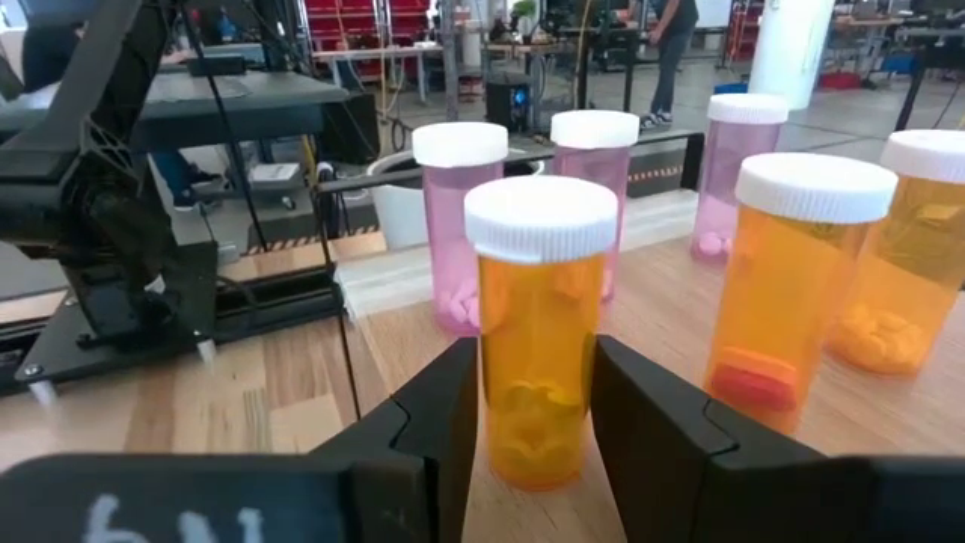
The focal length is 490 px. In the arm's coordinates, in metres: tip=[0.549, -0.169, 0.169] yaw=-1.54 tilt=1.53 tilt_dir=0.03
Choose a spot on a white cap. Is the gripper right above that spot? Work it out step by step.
White cap: at (540, 222)
Going straight down, the gripper lands at: (535, 356)
Error right in the image ≈ 0.000 m
Error up in the image ≈ -0.015 m (measured parallel to the ground, though from here the point appears above the landing spot)
Image right, in the arm's axes = (cos(yaw), sin(yaw)) = (cos(-1.54), sin(-1.54)) = (0.031, -1.000)
Image up, in the arm's axes = (-sin(yaw), cos(yaw)) = (1.000, 0.031)
Move = error right · image right + error up · image up = 0.000 · (0.031, -1.000) + (-0.015) · (1.000, 0.031) = (-0.015, 0.000) m
Target = tip + move = (0.549, -0.169) + (-0.015, 0.000) = (0.534, -0.169) m
Length of the move = √((-0.015)² + 0.000²) = 0.015 m
Lined up (within 0.02 m)? 0.015 < 0.02, so yes
